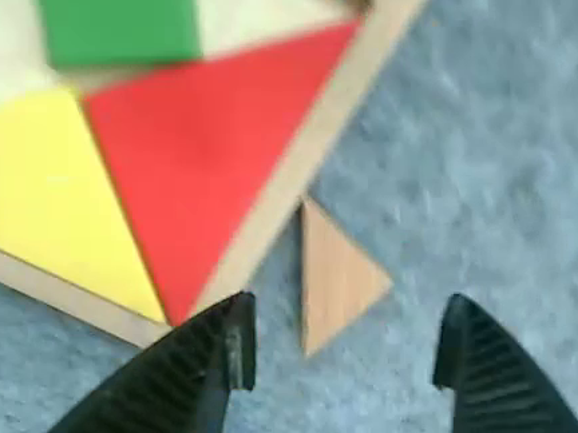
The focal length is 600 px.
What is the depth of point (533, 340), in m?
0.176
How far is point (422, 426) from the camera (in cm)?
18.7
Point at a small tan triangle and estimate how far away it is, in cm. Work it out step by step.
Position in the image: (335, 275)
Edge pixels: (302, 277), (389, 276)
Size in pixels = sqrt((389 - 302)^2 + (277 - 276)^2) = 87 px
Physical size ≈ 2.4 cm
Distance = focal length * physical size / size in pixels = 600 * 2.4 / 87 = 16.6 cm
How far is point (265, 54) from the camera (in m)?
0.142
